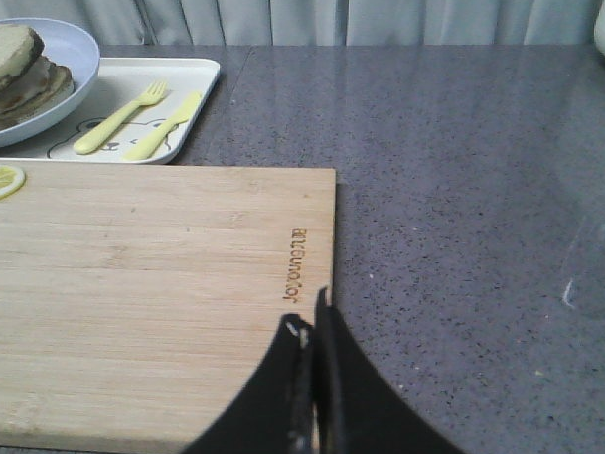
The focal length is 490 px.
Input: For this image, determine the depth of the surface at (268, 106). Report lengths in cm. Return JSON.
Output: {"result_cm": 54.8}
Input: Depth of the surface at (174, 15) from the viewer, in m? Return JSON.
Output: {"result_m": 0.699}
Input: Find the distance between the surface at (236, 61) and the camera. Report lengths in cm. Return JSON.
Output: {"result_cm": 66.9}
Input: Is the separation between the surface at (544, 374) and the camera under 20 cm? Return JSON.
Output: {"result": false}
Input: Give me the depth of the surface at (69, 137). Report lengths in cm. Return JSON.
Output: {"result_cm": 48.5}
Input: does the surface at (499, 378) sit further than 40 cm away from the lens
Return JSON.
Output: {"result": false}
